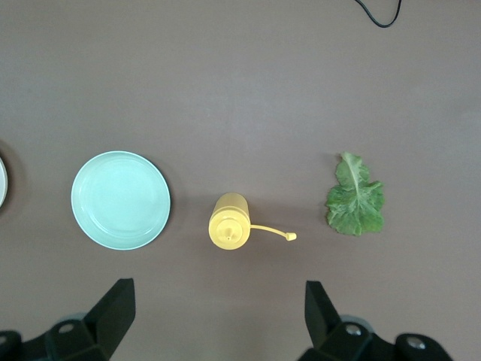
Prompt: Name the side of the yellow squeeze bottle seen at (228, 221) where the green lettuce leaf is, left or right.
Response: right

Prompt: To switch this shot from landscape to portrait, suppose you rotate it a quarter turn to the left, counterclockwise. Would the yellow squeeze bottle seen at (228, 221) then sit below or above the green lettuce leaf?
Response: below

Prompt: If someone looks at a mirrored copy of this photo, which side, right or left, should they search for the mint-green plate seen at (121, 199)?
Response: right

Prompt: Is the mint-green plate seen at (121, 199) neither left of the centre nor in the exact middle of the photo?
Response: no

